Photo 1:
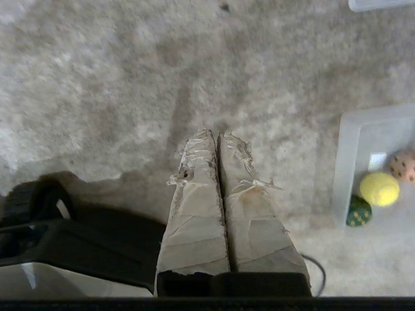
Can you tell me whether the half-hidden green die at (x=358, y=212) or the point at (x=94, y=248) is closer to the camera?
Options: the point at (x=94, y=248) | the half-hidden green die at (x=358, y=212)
the point at (x=94, y=248)
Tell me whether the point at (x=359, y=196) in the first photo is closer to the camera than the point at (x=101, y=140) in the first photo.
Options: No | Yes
No
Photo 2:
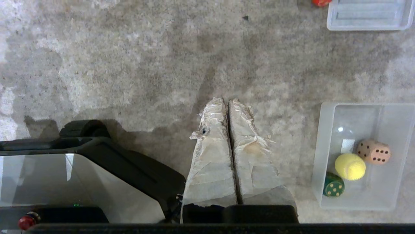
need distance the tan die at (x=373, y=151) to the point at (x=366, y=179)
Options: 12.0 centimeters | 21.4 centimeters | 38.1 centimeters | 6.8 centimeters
12.0 centimeters
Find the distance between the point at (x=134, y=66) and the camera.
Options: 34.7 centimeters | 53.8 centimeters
53.8 centimeters
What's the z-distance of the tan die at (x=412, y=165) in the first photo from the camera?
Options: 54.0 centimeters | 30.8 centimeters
54.0 centimeters
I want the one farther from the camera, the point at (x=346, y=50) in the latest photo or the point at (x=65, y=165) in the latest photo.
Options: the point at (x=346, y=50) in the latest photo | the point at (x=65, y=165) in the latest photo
the point at (x=346, y=50) in the latest photo
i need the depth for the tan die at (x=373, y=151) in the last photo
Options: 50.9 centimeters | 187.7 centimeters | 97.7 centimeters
50.9 centimeters
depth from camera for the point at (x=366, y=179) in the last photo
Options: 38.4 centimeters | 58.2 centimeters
58.2 centimeters
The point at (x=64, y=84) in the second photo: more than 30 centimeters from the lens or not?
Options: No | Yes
Yes
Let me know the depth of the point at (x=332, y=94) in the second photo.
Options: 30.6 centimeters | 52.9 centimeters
52.9 centimeters
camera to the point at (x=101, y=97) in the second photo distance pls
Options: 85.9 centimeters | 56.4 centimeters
56.4 centimeters
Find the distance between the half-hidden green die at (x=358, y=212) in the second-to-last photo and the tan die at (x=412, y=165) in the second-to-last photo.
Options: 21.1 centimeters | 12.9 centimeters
12.9 centimeters
